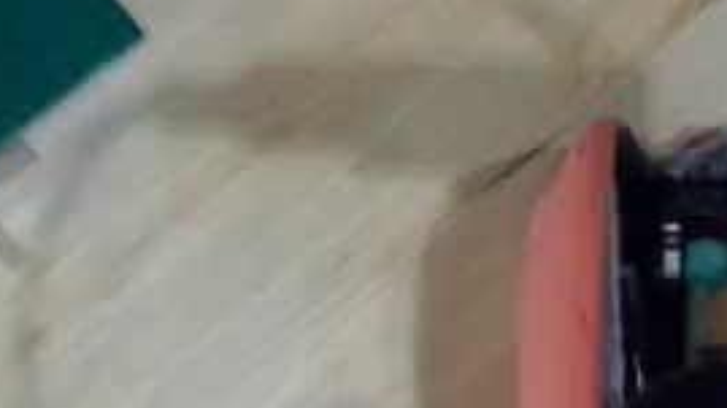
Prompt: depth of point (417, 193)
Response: Approx. 0.353 metres

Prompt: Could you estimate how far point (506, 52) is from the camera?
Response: Approx. 0.356 metres

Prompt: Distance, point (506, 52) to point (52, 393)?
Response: Approx. 0.195 metres

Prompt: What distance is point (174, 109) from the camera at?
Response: Approx. 0.357 metres

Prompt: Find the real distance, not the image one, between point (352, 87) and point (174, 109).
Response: Approx. 0.060 metres

